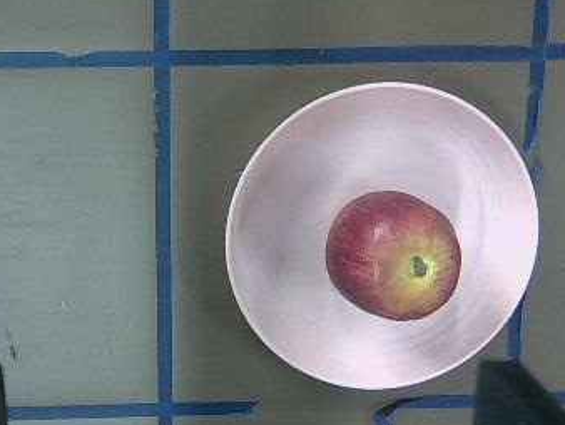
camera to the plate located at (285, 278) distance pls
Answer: I'd estimate 50.8 cm.
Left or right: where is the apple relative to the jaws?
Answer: Going by the photo, right.
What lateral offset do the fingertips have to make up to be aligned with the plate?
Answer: That's 4.7 cm to the right.
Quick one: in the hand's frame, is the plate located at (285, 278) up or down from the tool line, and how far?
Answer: The gripper should go 8.9 cm down.
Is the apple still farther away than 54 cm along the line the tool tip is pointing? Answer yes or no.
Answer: No
